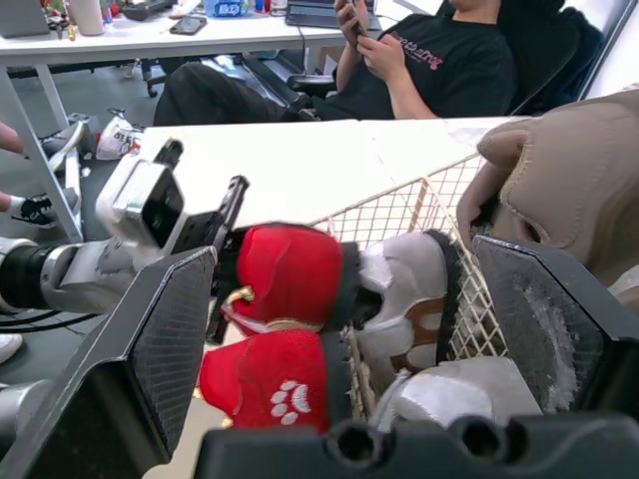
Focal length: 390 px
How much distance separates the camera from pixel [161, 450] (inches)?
2.7 in

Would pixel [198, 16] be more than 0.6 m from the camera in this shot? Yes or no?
yes

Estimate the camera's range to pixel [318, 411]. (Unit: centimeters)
16.7 cm

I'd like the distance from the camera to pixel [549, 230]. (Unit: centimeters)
14.6 cm

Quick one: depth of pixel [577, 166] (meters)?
0.137 m

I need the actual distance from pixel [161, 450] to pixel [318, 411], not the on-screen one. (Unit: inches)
4.3 in

